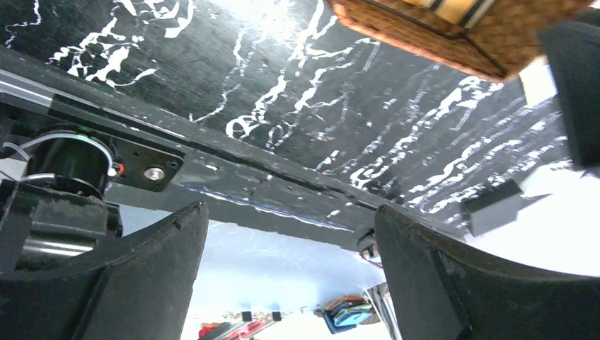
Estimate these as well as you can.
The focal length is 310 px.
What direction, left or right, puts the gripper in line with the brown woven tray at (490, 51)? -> right
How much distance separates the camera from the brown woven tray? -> 26 cm
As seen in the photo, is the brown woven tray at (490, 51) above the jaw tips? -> yes
